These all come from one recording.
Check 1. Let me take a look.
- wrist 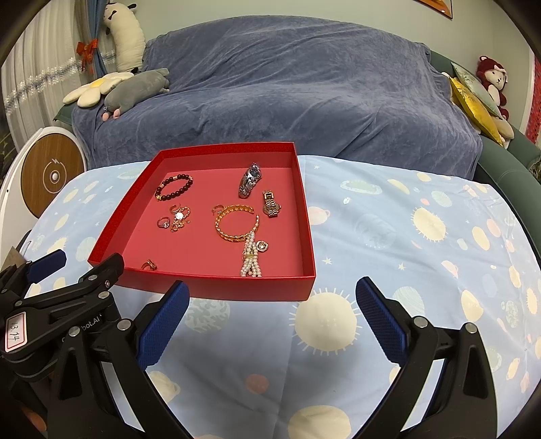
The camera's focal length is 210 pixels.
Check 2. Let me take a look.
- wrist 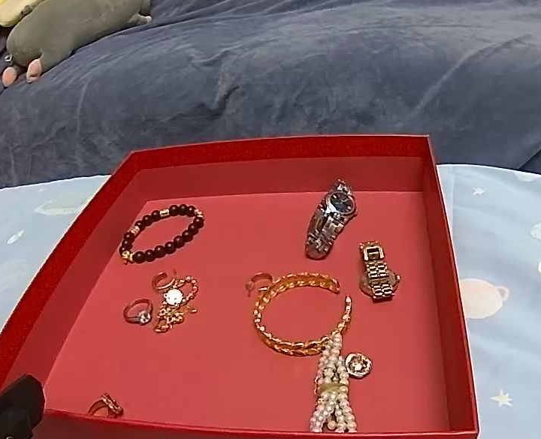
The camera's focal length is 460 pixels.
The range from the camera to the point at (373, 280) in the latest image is 26.0 cm.
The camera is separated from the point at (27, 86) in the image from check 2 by 100.0 cm.
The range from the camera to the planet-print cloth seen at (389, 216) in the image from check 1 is 26.2 cm.
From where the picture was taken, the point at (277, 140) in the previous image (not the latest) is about 75.1 cm away.
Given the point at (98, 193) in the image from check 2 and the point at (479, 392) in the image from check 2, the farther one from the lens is the point at (98, 193) in the image from check 2.
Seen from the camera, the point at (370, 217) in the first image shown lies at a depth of 25.5 cm.
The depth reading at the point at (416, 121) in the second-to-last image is 65.3 cm.
